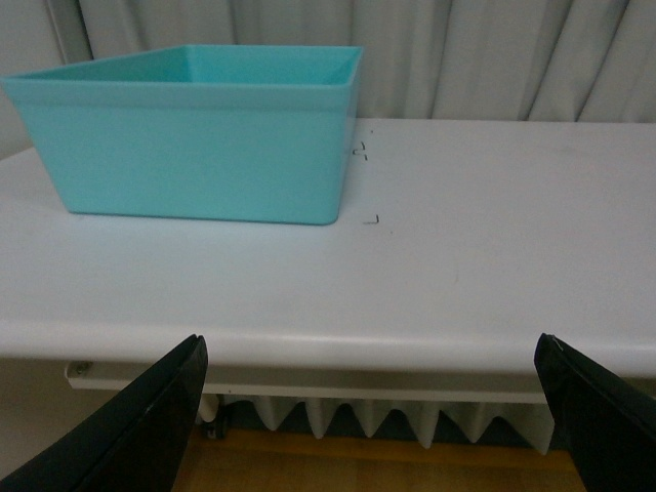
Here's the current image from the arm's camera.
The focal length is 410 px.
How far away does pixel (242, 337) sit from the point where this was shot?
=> Approx. 24.1 cm
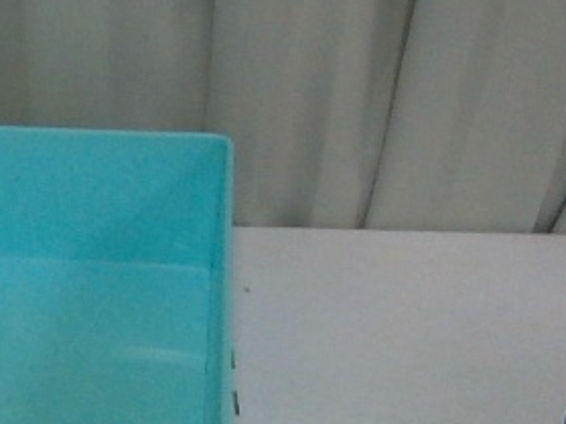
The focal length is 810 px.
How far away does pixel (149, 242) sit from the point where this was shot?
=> Approx. 55.4 cm
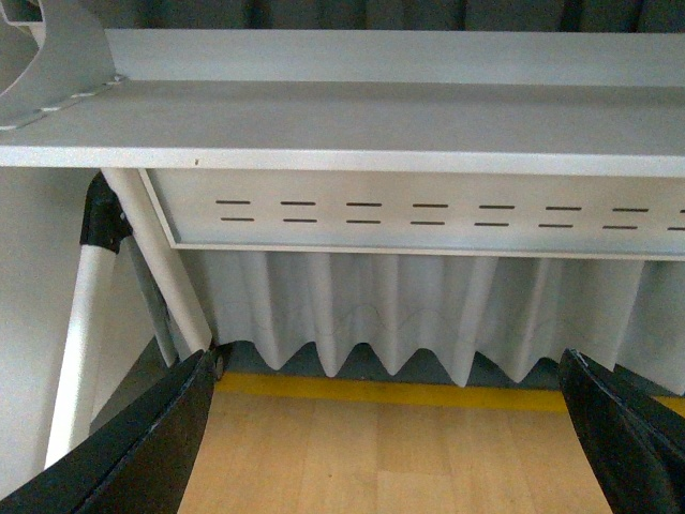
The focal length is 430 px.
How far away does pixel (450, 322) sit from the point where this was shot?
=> Approx. 77.0 cm
